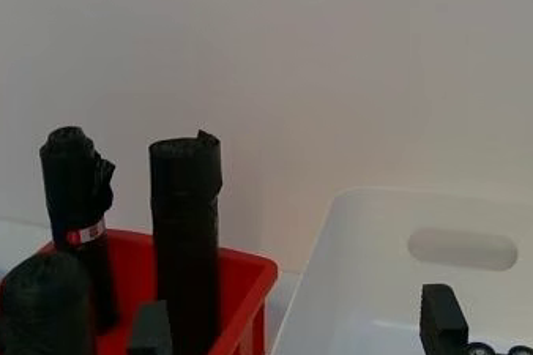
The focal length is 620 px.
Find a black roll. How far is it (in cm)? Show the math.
Position in the image: (183, 163)
Opposite edges: (155, 247), (216, 245)
Apparent span = sqrt((216 - 155)^2 + (247 - 245)^2) = 61 px
Real span: about 4.2 cm
Distance = focal length * real span / apparent span = 620 * 4.2 / 61 = 42.7 cm
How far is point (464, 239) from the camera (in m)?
0.467
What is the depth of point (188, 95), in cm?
54.7
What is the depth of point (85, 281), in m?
0.272
